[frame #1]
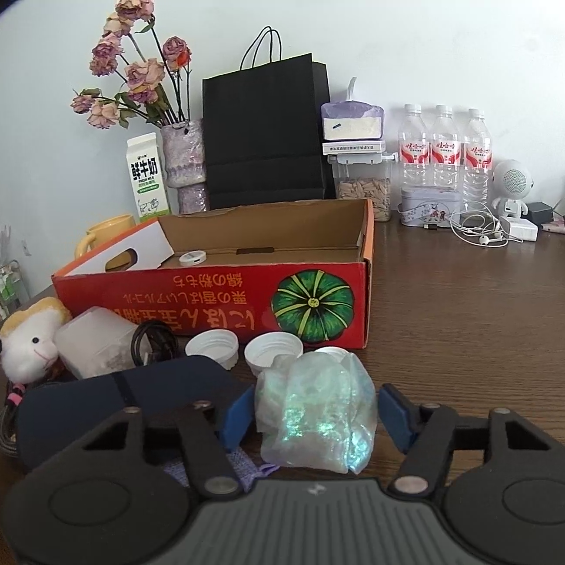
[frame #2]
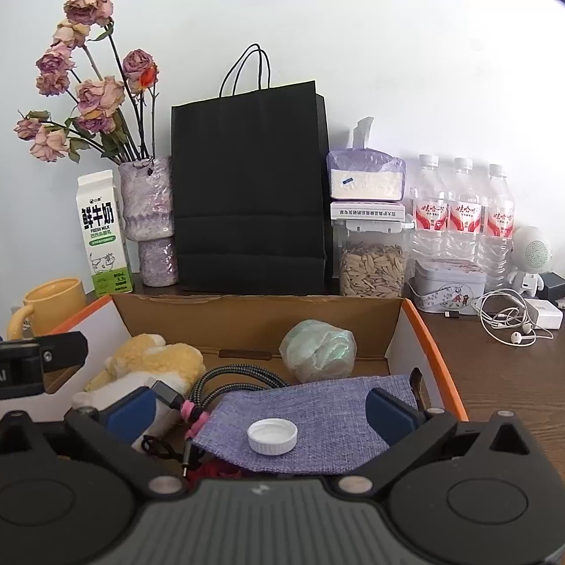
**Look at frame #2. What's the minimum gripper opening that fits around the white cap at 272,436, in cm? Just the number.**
2.8

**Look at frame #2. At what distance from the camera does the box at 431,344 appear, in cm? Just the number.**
20.5

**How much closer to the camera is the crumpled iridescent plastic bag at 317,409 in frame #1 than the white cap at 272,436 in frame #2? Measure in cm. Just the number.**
5.1

